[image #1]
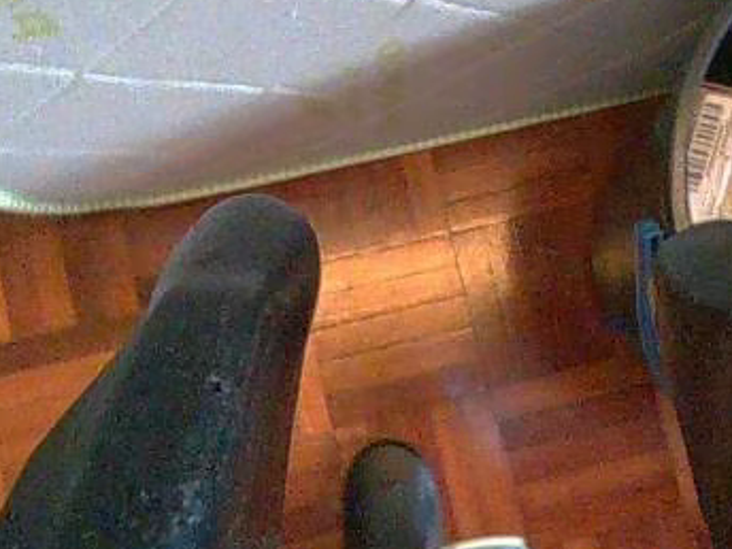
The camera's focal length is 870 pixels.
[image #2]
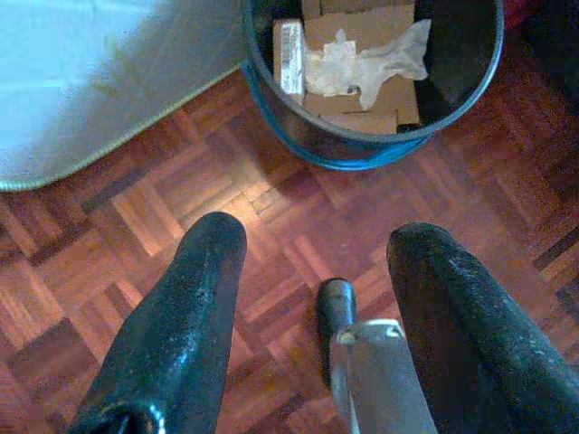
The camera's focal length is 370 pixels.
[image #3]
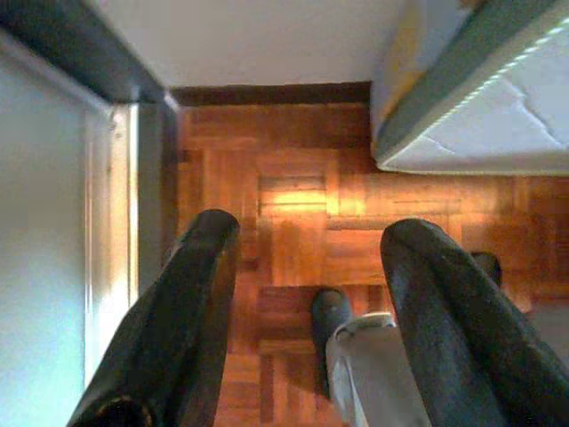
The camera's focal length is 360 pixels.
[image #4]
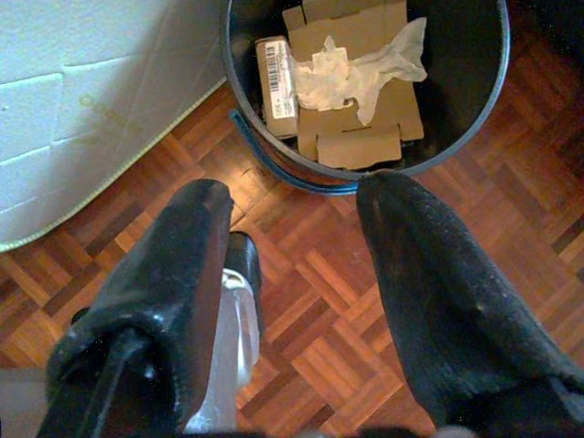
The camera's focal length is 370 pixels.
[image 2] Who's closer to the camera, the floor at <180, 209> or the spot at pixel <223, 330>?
the spot at pixel <223, 330>
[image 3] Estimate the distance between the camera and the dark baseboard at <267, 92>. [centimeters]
approx. 62.3 centimeters
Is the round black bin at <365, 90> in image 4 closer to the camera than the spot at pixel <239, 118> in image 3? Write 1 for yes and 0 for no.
1
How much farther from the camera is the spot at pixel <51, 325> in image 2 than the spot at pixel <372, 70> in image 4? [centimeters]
14.2 centimeters
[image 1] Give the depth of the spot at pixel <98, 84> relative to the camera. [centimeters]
approx. 41.9 centimeters
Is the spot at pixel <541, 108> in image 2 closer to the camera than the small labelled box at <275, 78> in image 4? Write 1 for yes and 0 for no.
0
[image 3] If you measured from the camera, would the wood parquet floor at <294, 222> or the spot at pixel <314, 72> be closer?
the spot at pixel <314, 72>
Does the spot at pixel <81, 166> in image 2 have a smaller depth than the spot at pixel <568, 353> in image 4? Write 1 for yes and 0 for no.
1
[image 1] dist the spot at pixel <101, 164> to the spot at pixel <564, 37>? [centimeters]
approx. 29.3 centimeters
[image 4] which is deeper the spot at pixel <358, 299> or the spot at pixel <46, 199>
the spot at pixel <358, 299>
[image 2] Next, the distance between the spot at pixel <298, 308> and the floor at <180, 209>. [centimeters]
approx. 26.8 centimeters
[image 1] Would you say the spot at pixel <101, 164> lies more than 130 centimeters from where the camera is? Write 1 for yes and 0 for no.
0
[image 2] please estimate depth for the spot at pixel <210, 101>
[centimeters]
approx. 64.3 centimeters
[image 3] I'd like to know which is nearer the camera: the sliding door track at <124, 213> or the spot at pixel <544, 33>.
the spot at pixel <544, 33>
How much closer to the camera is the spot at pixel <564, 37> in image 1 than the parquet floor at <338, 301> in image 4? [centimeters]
18.3 centimeters
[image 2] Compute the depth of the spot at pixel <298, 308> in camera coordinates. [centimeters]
approx. 63.9 centimeters
